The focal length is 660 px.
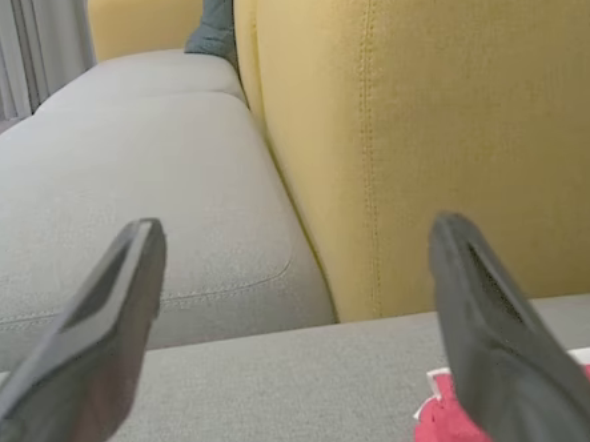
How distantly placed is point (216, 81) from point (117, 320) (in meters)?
1.772

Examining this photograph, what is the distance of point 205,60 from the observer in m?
2.191

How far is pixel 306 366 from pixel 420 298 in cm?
19.8

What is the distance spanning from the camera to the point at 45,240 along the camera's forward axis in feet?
2.268

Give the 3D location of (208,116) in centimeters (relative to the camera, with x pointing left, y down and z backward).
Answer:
(17.0, -20.6, -127.8)

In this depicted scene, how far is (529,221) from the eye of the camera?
0.558m

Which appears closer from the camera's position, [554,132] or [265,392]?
[265,392]

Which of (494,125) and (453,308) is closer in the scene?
(453,308)

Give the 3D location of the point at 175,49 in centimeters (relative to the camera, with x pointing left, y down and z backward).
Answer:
(49.7, -70.9, -267.9)

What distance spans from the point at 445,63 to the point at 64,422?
47.9 centimetres

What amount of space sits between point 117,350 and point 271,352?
0.357 meters

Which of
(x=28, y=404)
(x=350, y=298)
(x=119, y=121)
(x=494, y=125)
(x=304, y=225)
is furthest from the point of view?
(x=119, y=121)

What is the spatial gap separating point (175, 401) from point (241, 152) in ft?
2.214

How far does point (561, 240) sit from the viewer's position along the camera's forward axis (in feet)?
1.863

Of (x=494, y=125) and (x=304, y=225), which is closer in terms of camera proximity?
(x=494, y=125)

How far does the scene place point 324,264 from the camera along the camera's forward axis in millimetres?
703

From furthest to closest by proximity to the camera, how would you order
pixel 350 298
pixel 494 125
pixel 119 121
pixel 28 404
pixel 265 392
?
pixel 119 121
pixel 350 298
pixel 494 125
pixel 265 392
pixel 28 404

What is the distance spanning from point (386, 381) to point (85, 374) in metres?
0.320

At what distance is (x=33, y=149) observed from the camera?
1.084 meters

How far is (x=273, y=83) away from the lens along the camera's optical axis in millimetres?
1125

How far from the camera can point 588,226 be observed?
56.7 cm

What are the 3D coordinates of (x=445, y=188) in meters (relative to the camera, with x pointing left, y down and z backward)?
(-0.124, -0.027, -0.542)

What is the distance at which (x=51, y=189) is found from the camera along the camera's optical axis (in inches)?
32.96
